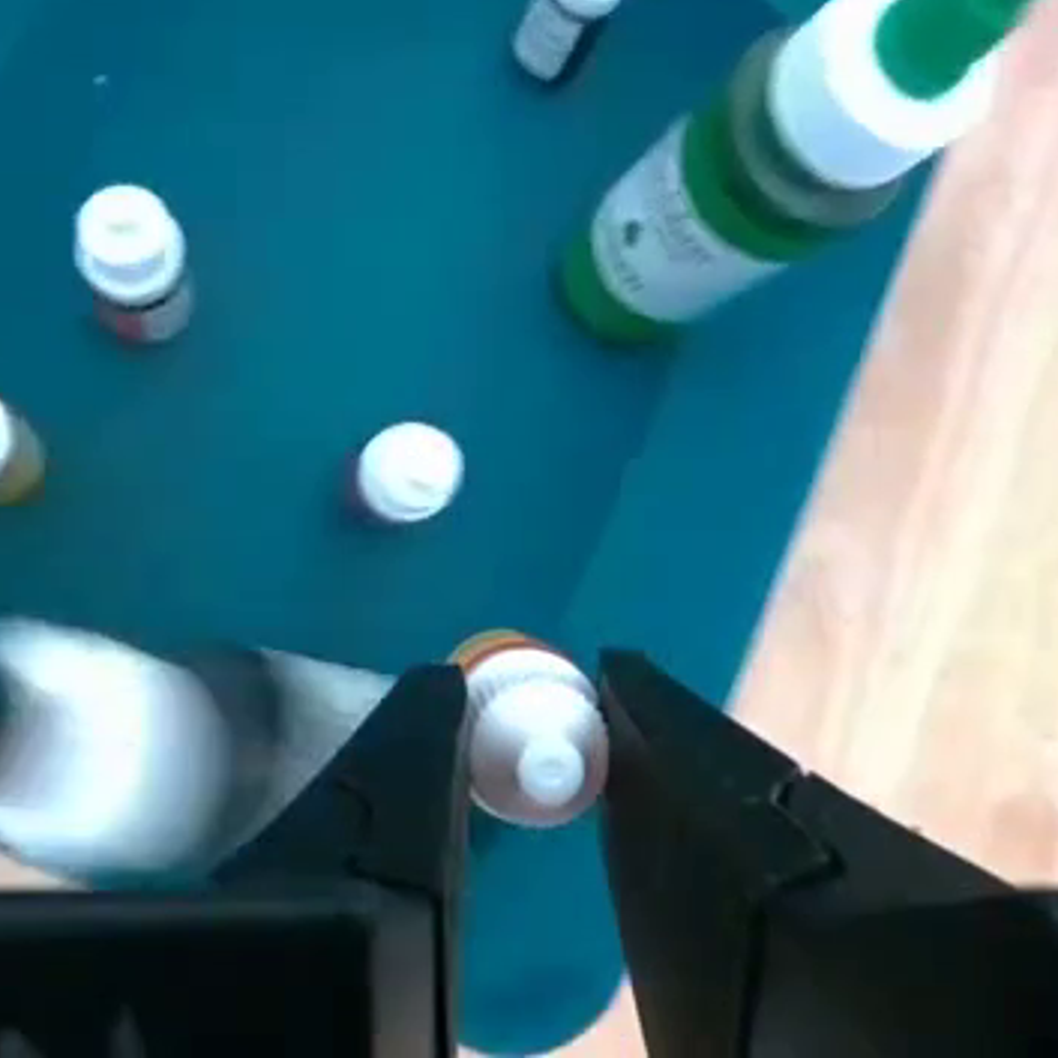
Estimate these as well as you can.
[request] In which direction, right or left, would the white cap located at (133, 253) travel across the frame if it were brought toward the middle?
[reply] right
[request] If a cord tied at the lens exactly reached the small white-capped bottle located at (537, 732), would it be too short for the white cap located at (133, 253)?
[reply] yes
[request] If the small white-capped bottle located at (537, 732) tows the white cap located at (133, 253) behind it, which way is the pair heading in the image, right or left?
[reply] right
